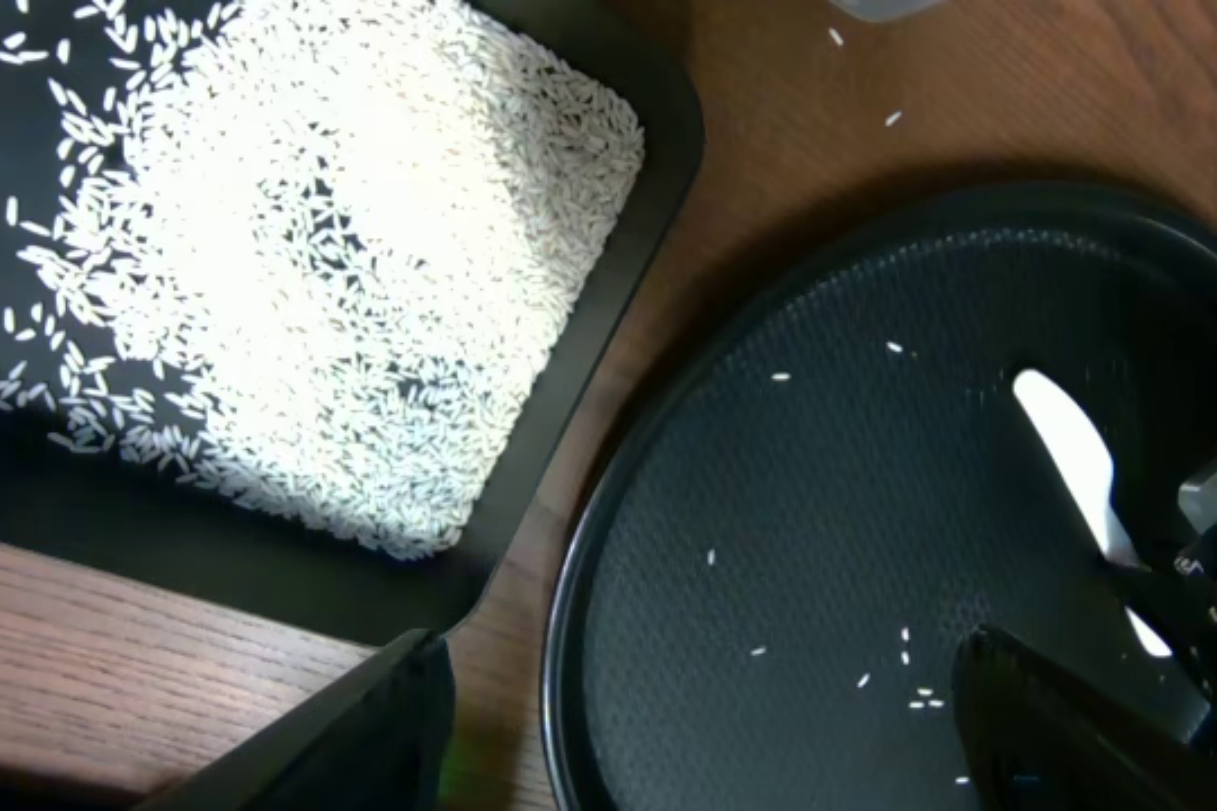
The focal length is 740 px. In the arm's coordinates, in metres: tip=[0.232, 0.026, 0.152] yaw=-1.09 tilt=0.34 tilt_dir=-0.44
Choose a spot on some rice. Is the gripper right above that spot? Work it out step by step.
Rice: pixel (327, 251)
Going straight down, the gripper lands at: (577, 397)
Gap right in the image ≈ -0.070 m
Gap up in the image ≈ 0.047 m
Image right, in the arm's axes = (cos(yaw), sin(yaw)) = (cos(-1.09), sin(-1.09)) = (0.462, -0.887)
Image up, in the arm's axes = (-sin(yaw), cos(yaw)) = (0.887, 0.462)
Move = gap right * image right + gap up * image up = -0.070 * (0.462, -0.887) + 0.047 * (0.887, 0.462) = (0.009, 0.084) m
New position = tip + move = (0.232, 0.026) + (0.009, 0.084) = (0.241, 0.110) m
Length of the move = sqrt(0.009^2 + 0.084^2) = 0.084 m
Lined up (within 0.02 m)? 0.084 >= 0.02, so no
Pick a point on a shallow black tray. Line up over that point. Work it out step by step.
Shallow black tray: pixel (86, 510)
Going straight down, the gripper lands at: (577, 397)
Gap right in the image ≈ -0.137 m
Gap up in the image ≈ -0.022 m
Image right, in the arm's axes = (cos(yaw), sin(yaw)) = (cos(-1.09), sin(-1.09)) = (0.462, -0.887)
Image up, in the arm's axes = (-sin(yaw), cos(yaw)) = (0.887, 0.462)
Move = gap right * image right + gap up * image up = -0.137 * (0.462, -0.887) + (-0.022) * (0.887, 0.462) = (-0.083, 0.111) m
New position = tip + move = (0.232, 0.026) + (-0.083, 0.111) = (0.149, 0.137) m
Length of the move = sqrt((-0.083)^2 + 0.111^2) = 0.139 m
Lined up before moving (within 0.02 m)? 0.139 >= 0.02, so no
